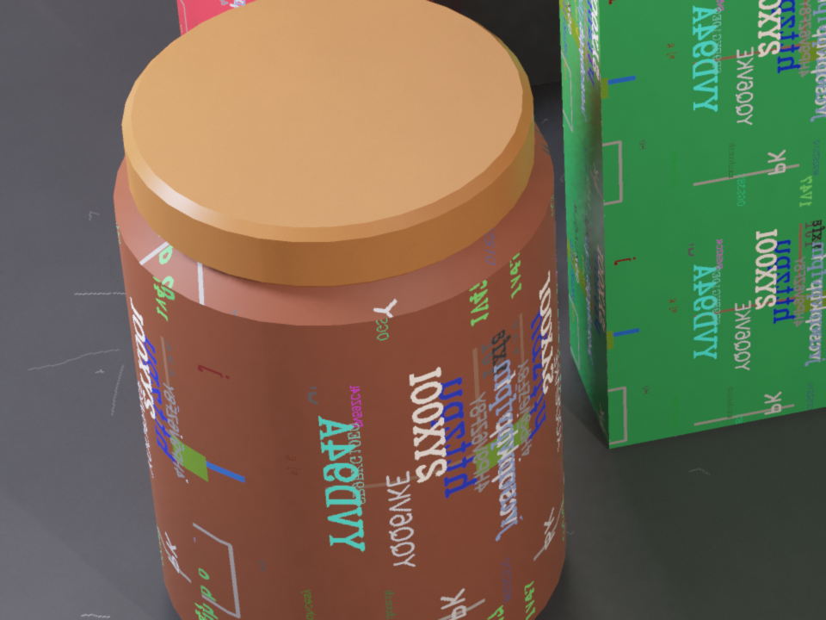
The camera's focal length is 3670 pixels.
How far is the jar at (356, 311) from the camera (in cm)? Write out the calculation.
True size ≈ 8.8 cm
Edge pixels: (129, 319), (558, 304)
Size in pixels = √((558 - 129)² + (319 - 304)²) = 429 px
Distance = focal length × true size / size in pixels = 3670 × 8.8 / 429 = 75.3 cm
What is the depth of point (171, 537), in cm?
78.0
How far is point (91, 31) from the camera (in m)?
0.974
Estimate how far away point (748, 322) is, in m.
0.824
